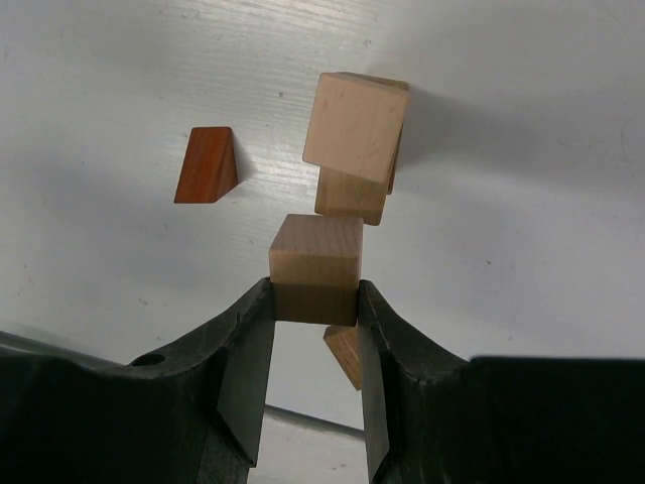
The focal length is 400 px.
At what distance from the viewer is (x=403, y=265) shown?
0.295 meters

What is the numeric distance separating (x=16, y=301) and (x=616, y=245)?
514 mm

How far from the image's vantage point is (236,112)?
0.885 feet

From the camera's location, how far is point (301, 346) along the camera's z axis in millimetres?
342

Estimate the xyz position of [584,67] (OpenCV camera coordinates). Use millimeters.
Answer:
(146, -99, 225)

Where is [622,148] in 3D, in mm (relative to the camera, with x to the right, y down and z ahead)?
(178, -56, 238)

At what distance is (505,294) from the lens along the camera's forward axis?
0.952ft

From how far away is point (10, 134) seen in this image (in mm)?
307

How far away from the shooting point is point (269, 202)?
0.293 metres

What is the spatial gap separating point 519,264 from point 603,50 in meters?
0.138

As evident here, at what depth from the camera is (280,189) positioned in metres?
0.287

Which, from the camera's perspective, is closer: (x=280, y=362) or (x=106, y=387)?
(x=106, y=387)

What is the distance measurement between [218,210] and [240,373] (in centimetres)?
22.6

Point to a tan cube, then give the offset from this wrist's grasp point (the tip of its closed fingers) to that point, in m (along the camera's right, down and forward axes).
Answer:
(314, 252), offset (0.000, -0.014, -0.022)

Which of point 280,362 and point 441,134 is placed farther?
point 280,362

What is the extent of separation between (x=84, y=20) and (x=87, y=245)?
175 mm

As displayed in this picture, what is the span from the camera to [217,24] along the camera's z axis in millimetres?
249

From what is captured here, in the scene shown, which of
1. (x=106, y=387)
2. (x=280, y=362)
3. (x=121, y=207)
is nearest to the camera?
(x=106, y=387)
